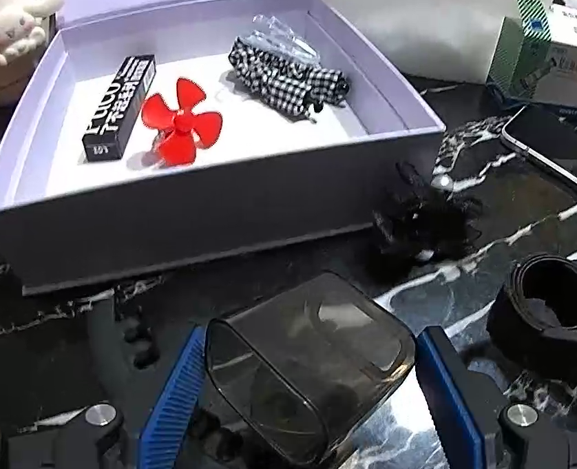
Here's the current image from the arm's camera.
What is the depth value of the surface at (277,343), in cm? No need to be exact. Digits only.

10

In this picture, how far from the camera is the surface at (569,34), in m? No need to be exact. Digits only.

0.25

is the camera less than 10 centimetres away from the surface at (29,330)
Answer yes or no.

no

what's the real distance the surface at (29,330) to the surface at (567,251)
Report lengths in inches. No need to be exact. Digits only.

12

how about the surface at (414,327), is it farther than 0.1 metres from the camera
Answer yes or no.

yes

